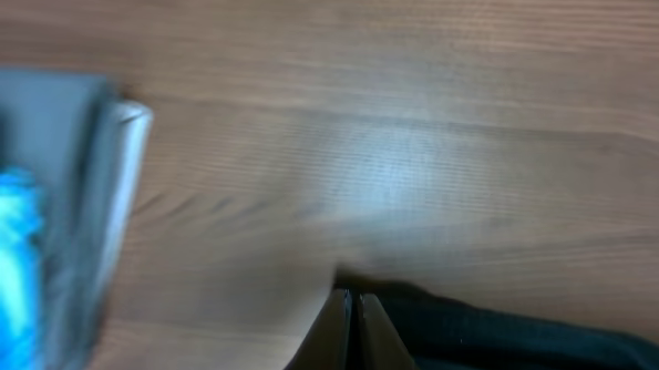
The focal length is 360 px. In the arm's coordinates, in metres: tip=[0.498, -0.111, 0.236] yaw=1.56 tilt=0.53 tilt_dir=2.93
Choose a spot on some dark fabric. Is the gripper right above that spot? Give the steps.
Dark fabric: pixel (58, 123)
Spot straight below the gripper: (323, 233)
Offset right in the picture ≈ -0.189 m
Offset up in the picture ≈ 0.081 m
Picture right, in the arm's axes = (cos(yaw), sin(yaw)) = (cos(1.56), sin(1.56)) = (0.011, 1.000)
Picture up, in the arm's axes = (-sin(yaw), cos(yaw)) = (-1.000, 0.011)
Move = offset right × picture right + offset up × picture up = -0.189 × (0.011, 1.000) + 0.081 × (-1.000, 0.011) = (-0.083, -0.188) m
New position = tip + move = (0.498, -0.111) + (-0.083, -0.188) = (0.415, -0.299) m
Distance to move = √((-0.083)² + (-0.188)²) = 0.206 m
Lined up (within 0.02 m)? 0.206 ≥ 0.02, so no
